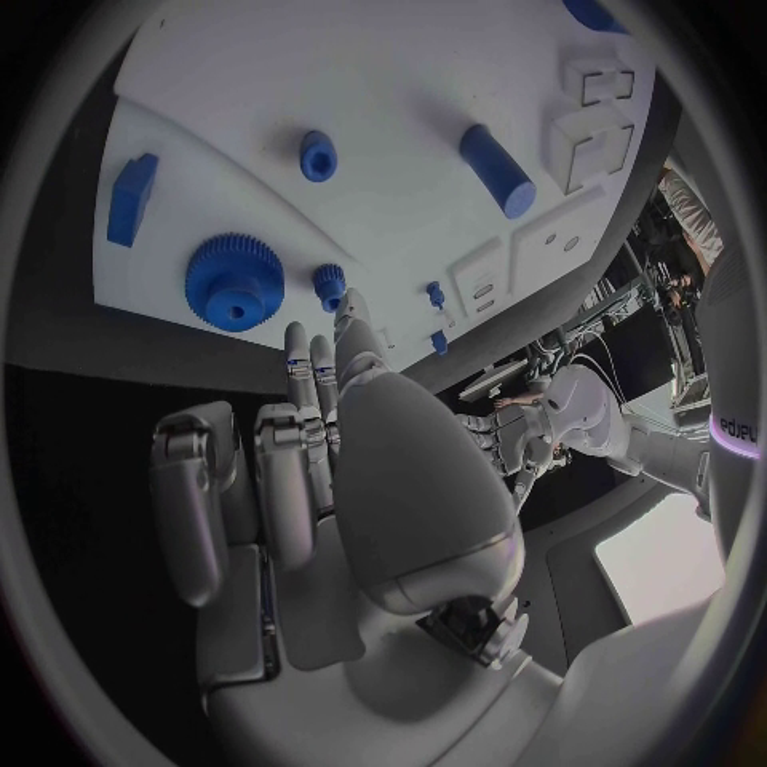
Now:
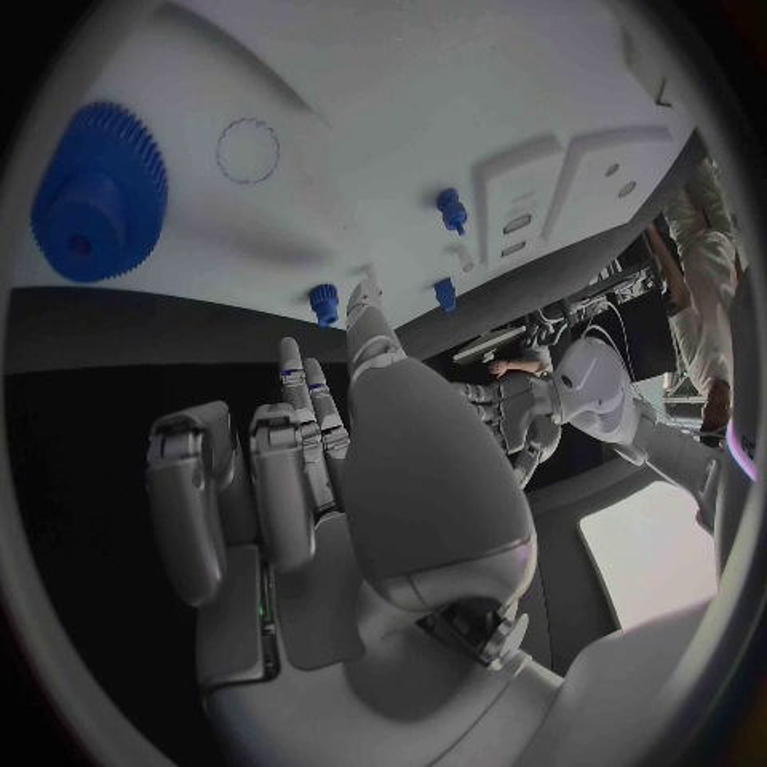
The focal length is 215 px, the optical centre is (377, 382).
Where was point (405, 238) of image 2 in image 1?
[407, 311]
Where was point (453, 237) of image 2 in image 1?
[437, 309]
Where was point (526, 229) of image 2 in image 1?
[491, 292]
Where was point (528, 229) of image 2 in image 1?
[492, 292]
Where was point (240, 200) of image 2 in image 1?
[317, 297]
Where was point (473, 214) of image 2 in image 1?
[452, 292]
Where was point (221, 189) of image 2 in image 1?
[308, 292]
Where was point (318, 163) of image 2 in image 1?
[360, 281]
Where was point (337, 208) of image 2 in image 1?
[368, 300]
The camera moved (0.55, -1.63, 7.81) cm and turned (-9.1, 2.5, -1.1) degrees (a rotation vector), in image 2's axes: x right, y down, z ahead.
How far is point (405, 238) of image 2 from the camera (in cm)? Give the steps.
In image 1: (407, 311)
Lens distortion: too large to triangulate
Depth ≈ 13.1 cm
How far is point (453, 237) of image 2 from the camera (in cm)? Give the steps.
In image 1: (437, 309)
Lens distortion: too large to triangulate
Depth ≈ 14.1 cm
